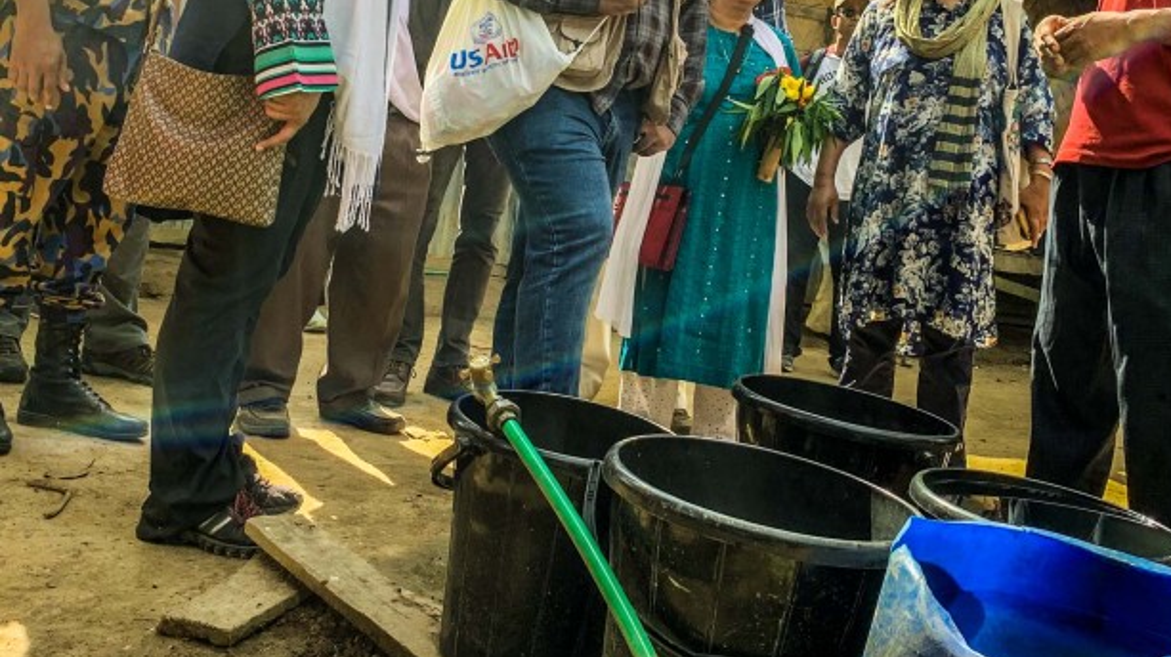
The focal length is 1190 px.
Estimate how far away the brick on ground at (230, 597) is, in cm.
241.8
